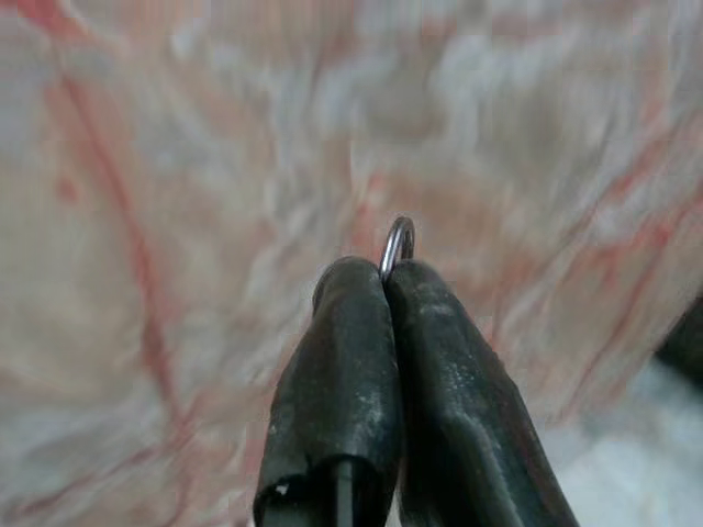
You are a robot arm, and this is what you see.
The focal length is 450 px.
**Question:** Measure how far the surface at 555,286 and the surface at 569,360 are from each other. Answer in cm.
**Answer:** Roughly 18.4 centimeters.

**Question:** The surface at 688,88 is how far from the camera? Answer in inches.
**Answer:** It's 14.8 inches away.

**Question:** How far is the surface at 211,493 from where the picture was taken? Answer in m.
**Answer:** Depth: 0.460 meters.

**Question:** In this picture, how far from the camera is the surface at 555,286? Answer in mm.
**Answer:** 479 millimeters, roughly.

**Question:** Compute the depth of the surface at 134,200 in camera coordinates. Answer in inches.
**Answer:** It's 10.1 inches away.

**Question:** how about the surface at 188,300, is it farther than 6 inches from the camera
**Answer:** yes

